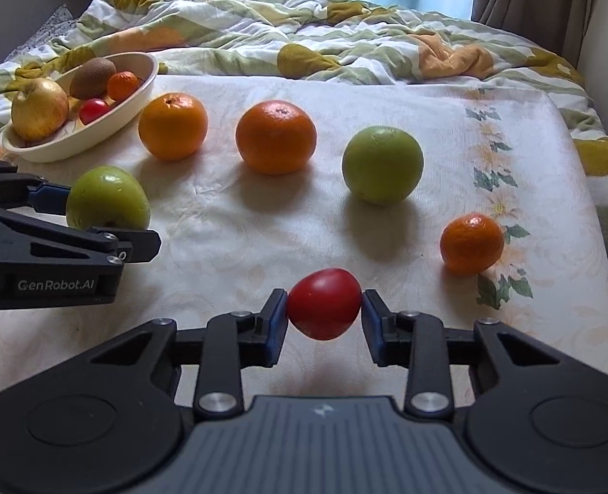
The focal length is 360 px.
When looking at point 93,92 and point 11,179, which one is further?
point 93,92

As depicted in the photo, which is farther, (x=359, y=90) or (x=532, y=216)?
(x=359, y=90)

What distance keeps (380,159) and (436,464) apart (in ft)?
0.606

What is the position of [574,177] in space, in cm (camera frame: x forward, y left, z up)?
(22.2, -21.3, 5.0)

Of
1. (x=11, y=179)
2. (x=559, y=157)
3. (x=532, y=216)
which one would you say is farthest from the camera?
(x=559, y=157)

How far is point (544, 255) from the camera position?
0.638 feet

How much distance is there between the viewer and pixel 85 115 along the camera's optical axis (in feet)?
0.953

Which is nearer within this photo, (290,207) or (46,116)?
(290,207)

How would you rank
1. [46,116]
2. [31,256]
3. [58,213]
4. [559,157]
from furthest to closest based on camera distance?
[46,116] > [559,157] > [58,213] > [31,256]

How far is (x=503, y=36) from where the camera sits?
0.872 metres

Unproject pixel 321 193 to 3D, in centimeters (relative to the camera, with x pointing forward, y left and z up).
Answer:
(24.3, -1.2, 3.6)

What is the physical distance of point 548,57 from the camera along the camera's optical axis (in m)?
0.763

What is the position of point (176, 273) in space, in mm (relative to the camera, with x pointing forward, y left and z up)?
(208, 76, -17)

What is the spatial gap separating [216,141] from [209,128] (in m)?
0.022

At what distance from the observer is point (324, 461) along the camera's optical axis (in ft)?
0.154

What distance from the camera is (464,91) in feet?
1.058

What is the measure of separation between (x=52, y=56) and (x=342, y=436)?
1.268m

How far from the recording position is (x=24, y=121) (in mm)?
273

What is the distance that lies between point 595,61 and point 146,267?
1.311 m

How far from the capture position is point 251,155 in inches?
9.45

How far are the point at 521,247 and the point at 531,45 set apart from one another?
3.548 feet

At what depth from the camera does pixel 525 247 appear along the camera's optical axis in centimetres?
20.2

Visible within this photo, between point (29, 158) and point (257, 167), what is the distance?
0.766ft
